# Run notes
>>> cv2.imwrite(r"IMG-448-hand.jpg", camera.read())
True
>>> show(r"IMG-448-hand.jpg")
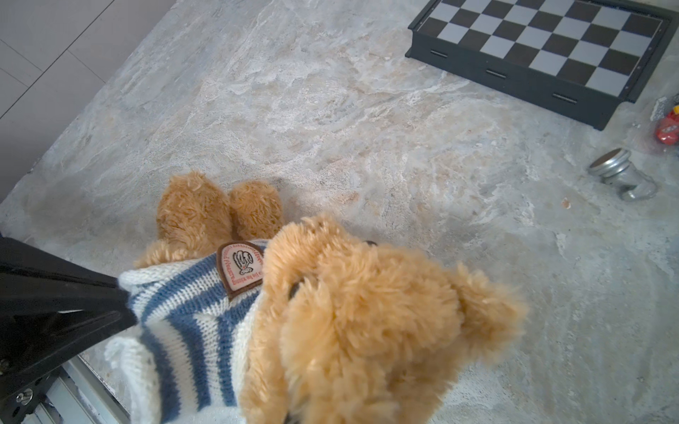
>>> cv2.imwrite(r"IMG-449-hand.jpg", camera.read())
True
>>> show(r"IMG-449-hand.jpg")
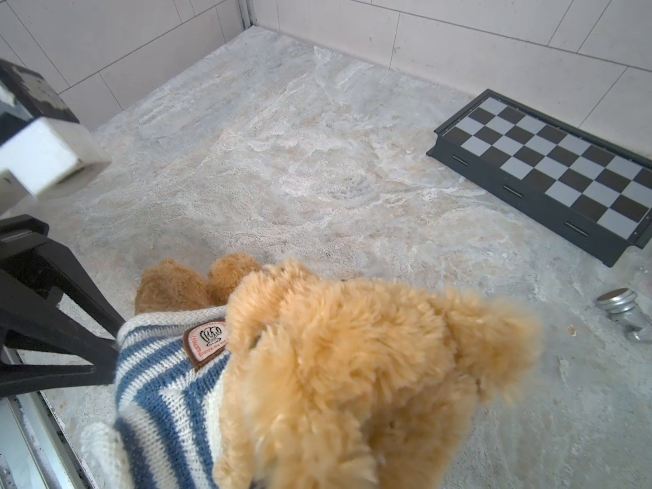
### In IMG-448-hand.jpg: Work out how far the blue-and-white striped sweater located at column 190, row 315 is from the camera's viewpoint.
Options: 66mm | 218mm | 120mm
120mm

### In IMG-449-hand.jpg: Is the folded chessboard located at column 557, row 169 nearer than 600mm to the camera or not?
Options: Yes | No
Yes

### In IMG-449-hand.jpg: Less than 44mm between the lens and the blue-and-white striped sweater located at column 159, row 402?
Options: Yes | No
No

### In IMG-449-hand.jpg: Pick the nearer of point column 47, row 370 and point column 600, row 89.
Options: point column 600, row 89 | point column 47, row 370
point column 47, row 370

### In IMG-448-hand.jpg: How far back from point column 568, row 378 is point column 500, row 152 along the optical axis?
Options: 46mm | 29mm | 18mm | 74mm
74mm

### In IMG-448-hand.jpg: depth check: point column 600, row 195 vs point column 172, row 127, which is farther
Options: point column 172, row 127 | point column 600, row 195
point column 172, row 127

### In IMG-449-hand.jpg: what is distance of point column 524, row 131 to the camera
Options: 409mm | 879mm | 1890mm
409mm

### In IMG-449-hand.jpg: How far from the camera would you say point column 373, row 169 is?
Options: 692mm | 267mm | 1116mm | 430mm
430mm

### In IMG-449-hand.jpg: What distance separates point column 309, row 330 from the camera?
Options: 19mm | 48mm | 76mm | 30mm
76mm

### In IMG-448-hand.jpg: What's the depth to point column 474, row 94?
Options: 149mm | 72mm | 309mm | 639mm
309mm

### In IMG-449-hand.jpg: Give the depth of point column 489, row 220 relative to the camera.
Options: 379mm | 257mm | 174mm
379mm

